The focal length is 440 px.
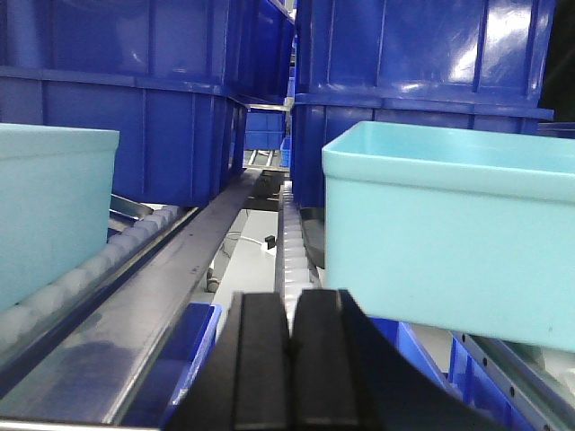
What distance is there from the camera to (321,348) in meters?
0.088

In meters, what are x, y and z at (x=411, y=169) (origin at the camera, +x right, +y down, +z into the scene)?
(0.072, -0.018, 0.256)

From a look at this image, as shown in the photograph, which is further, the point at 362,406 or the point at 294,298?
the point at 294,298

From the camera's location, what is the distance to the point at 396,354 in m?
0.086

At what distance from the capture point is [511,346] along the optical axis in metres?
0.331

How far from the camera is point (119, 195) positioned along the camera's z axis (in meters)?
0.600

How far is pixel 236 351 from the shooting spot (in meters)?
0.089

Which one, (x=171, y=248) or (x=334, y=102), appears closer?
(x=171, y=248)

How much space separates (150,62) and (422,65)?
14.20 inches

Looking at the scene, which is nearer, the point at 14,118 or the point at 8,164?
the point at 8,164

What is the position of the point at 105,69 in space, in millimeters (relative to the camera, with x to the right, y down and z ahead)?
(-243, -176, 598)

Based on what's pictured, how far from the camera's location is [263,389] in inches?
3.06

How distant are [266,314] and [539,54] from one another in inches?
24.42

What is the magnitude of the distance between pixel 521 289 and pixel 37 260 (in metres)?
0.330

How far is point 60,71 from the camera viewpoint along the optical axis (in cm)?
58.7

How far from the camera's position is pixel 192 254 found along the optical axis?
1.304 ft

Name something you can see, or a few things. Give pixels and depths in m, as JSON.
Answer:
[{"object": "teal bin", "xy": [439, 224], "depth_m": 0.265}]

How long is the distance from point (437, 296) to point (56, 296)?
270 millimetres
